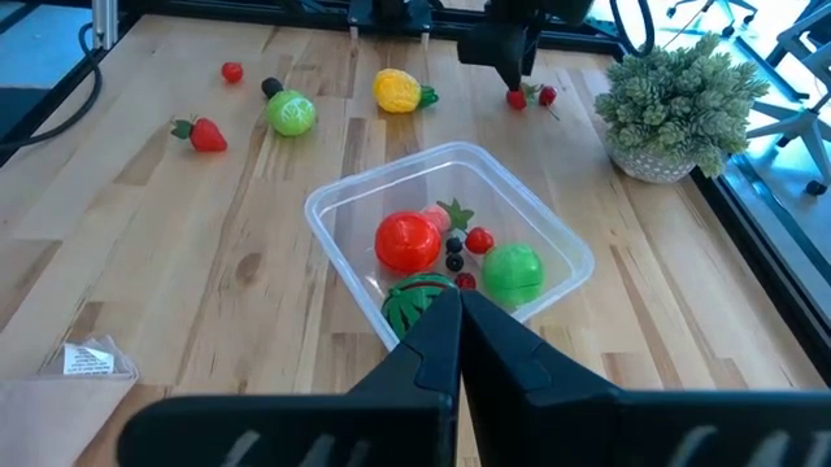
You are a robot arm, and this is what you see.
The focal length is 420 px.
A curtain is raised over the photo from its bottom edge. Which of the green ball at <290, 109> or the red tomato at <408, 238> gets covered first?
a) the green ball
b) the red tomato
b
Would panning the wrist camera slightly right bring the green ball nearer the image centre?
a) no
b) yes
a
